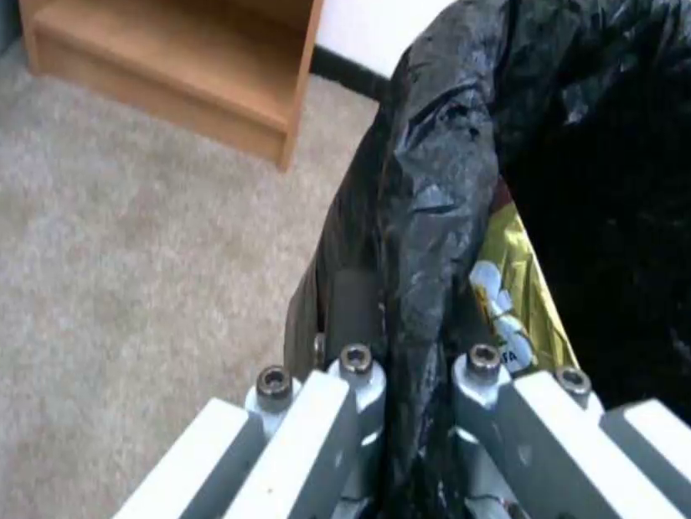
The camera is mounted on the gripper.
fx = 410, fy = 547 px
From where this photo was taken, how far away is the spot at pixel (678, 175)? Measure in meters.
0.190 m

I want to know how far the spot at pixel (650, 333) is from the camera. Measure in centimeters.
21.3 cm

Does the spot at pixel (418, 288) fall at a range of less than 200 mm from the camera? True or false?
True

